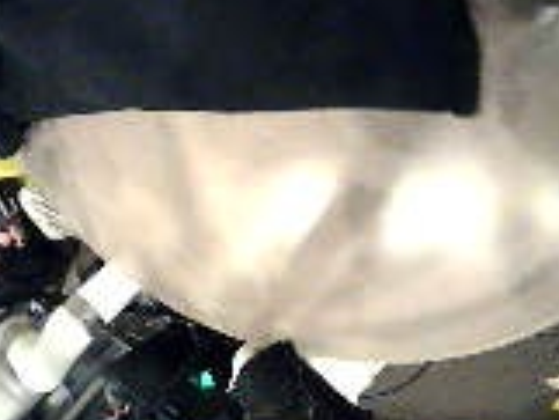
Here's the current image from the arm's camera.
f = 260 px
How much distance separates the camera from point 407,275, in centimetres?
16.3
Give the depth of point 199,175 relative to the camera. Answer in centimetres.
18.6
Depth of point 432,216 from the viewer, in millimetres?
135
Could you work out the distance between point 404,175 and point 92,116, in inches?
10.1
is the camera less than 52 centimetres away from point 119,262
Yes.
